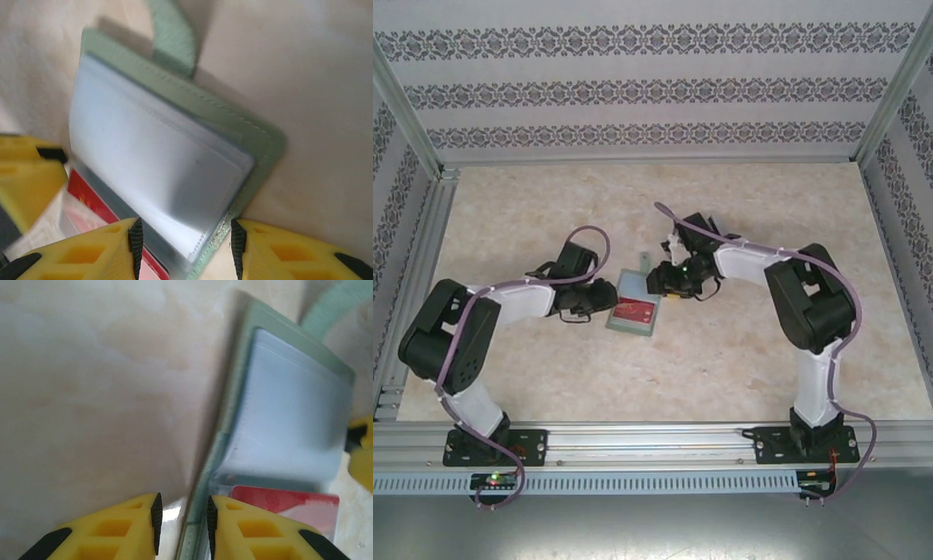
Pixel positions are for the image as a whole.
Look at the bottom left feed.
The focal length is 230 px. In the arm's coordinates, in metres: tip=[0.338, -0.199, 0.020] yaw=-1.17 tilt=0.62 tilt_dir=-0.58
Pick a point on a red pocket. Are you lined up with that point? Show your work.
Red pocket: at (279, 501)
Going straight down, the gripper lands at: (177, 499)
Offset right in the picture ~ 0.048 m
Offset up in the picture ~ -0.006 m
Picture right, in the arm's axes = (cos(yaw), sin(yaw)) = (cos(-1.17), sin(-1.17)) = (0.390, -0.921)
Picture up, in the arm's axes = (-sin(yaw), cos(yaw)) = (0.921, 0.390)
Move = offset right * picture right + offset up * picture up = 0.048 * (0.390, -0.921) + (-0.006) * (0.921, 0.390) = (0.013, -0.047) m
New position = tip + move = (0.338, -0.199) + (0.013, -0.047) = (0.351, -0.246) m
Length of the move = sqrt(0.013**2 + (-0.047)**2) = 0.049 m
Lined up (within 0.02 m)? 0.049 >= 0.02, so no
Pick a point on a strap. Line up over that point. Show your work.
Strap: at (338, 306)
Going straight down, the gripper lands at: (177, 499)
Offset right in the picture ~ 0.106 m
Offset up in the picture ~ 0.097 m
Picture right, in the arm's axes = (cos(yaw), sin(yaw)) = (cos(-1.17), sin(-1.17)) = (0.390, -0.921)
Picture up, in the arm's axes = (-sin(yaw), cos(yaw)) = (0.921, 0.390)
Move = offset right * picture right + offset up * picture up = 0.106 * (0.390, -0.921) + 0.097 * (0.921, 0.390) = (0.131, -0.060) m
New position = tip + move = (0.338, -0.199) + (0.131, -0.060) = (0.469, -0.259) m
Length of the move = sqrt(0.131**2 + (-0.060)**2) = 0.144 m
Lined up to begin with (within 0.02 m)? 0.144 >= 0.02, so no
